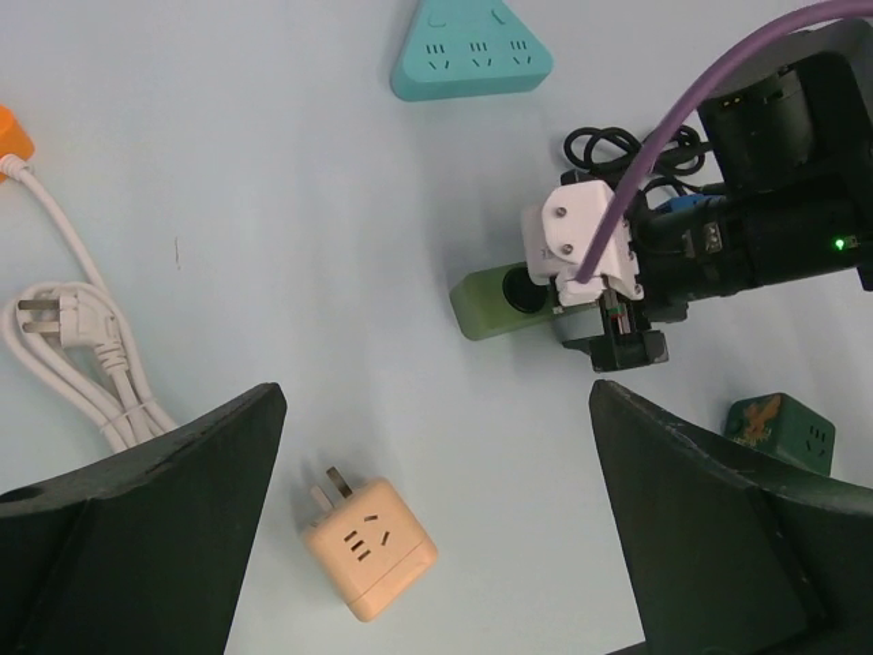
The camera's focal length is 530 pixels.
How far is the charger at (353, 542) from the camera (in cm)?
28.5
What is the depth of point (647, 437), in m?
0.109
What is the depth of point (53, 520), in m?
0.062
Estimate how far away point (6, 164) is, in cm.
33.1
